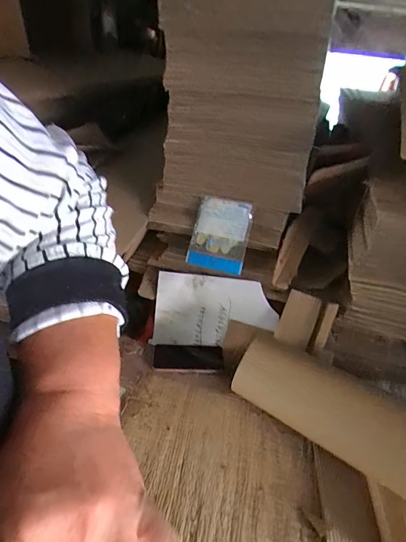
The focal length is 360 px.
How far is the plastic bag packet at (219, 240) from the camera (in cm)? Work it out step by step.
Opposite edges: (227, 199), (212, 270)
Physical size ~ 18.0 cm
Apparent size = sqrt((227 - 212)**2 + (270 - 199)**2) = 73 px
Distance = focal length * physical size / apparent size = 360 * 18.0 / 73 = 88.8 cm
